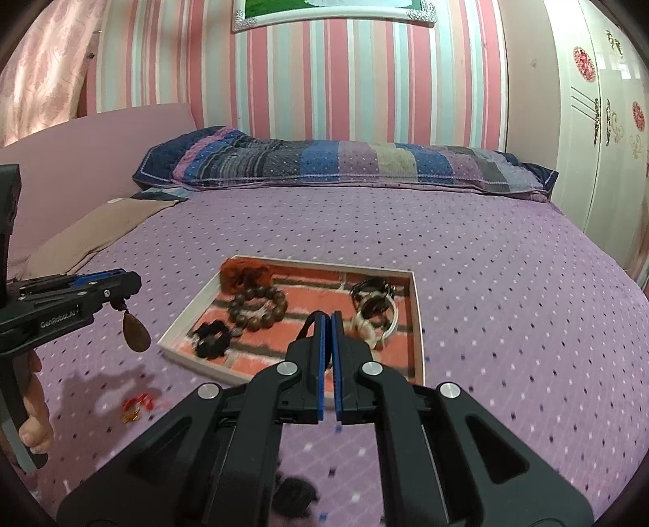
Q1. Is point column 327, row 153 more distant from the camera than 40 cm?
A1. yes

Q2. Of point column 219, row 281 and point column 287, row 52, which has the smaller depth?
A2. point column 219, row 281

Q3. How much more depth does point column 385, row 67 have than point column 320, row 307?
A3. 83.4 cm

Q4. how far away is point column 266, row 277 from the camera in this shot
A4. 42.0 cm

